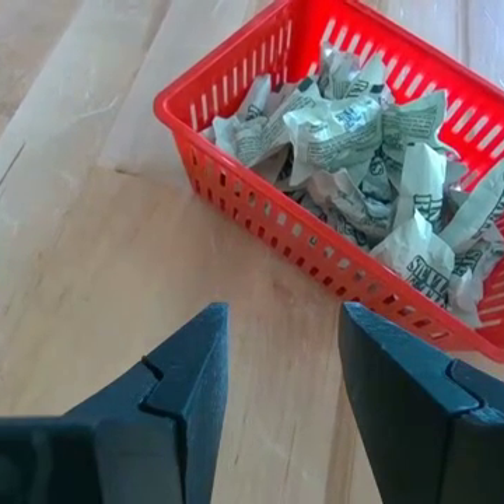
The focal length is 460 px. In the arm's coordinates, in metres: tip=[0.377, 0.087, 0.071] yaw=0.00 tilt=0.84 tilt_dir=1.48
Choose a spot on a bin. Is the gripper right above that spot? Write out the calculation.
Bin: pixel (224, 84)
Going straight down, the gripper lands at: (256, 388)
Gap right in the image ≈ -0.019 m
Gap up in the image ≈ 0.114 m
Image right, in the arm's axes = (cos(yaw), sin(yaw)) = (cos(0.00), sin(0.00)) = (1.000, 0.000)
Image up, in the arm's axes = (-sin(yaw), cos(yaw)) = (0.000, 1.000)
Move = gap right × image right + gap up × image up = -0.019 × (1.000, 0.000) + 0.114 × (0.000, 1.000) = (-0.019, 0.114) m
New position = tip + move = (0.377, 0.087) + (-0.019, 0.114) = (0.358, 0.201) m
Length of the move = √((-0.019)² + 0.114²) = 0.116 m
Lined up (within 0.02 m)? 0.116 ≥ 0.02, so no
